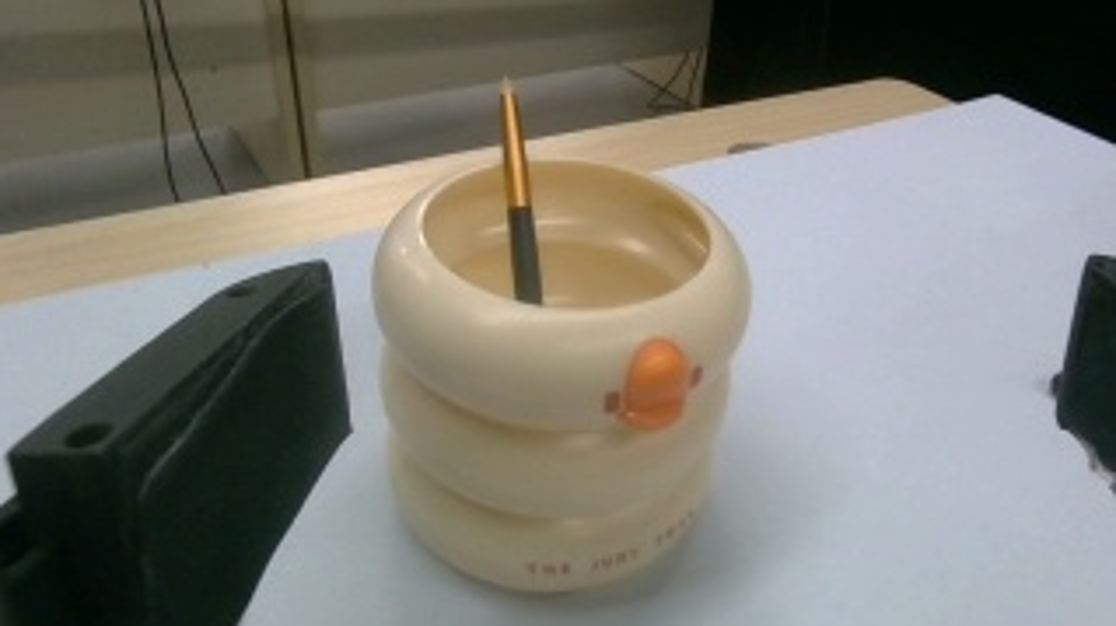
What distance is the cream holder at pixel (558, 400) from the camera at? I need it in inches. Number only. 6.8
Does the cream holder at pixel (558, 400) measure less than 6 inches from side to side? Yes
